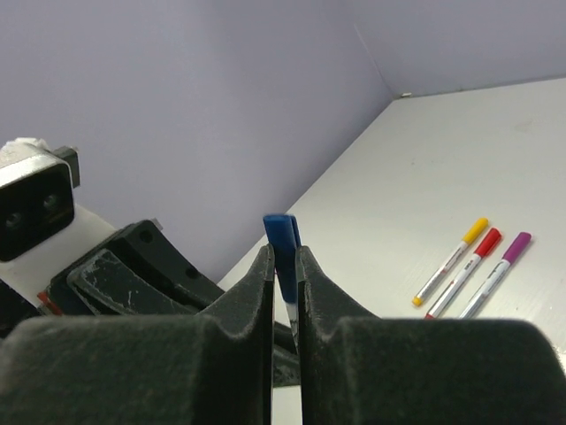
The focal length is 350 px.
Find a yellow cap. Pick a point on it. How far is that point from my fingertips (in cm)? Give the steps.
Where the fingertips would meet: at (286, 254), depth ~ 15.0 cm
Yellow cap: at (478, 227), depth ~ 42.7 cm
Forward = object depth - fingertip depth = 42.7 - 15.0 = 27.7 cm
Right of the fingertips ~ 23.6 cm
Down from the fingertips ~ -0.3 cm
Straight-line distance = sqrt(forward**2 + right**2 + down**2) = sqrt(27.7**2 + 23.6**2 + (-0.3)**2) = 36.4 cm
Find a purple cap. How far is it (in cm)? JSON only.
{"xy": [522, 241], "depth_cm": 37.8}
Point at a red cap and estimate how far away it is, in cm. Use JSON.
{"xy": [492, 238], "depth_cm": 40.4}
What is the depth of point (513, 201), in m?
0.434
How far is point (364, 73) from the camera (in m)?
0.860
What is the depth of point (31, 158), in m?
0.148
